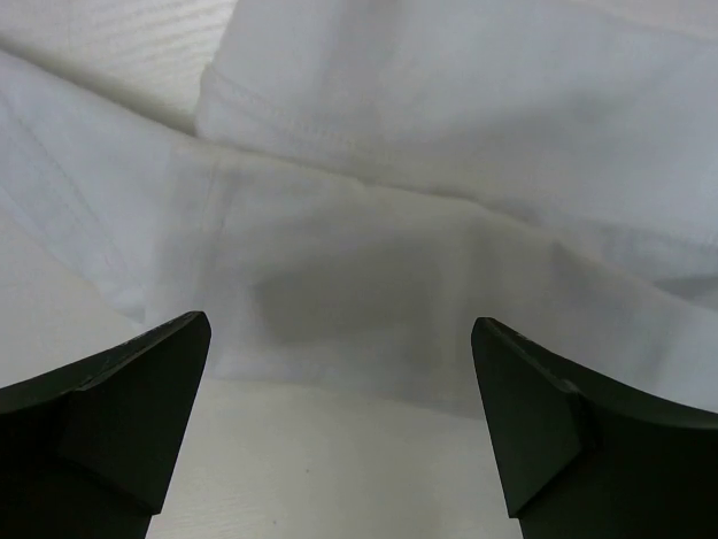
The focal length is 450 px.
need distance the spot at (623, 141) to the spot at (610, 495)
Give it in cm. 16.3 cm.
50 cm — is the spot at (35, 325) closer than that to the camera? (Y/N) Y.
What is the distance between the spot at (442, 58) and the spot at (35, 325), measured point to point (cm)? 22.6 cm.
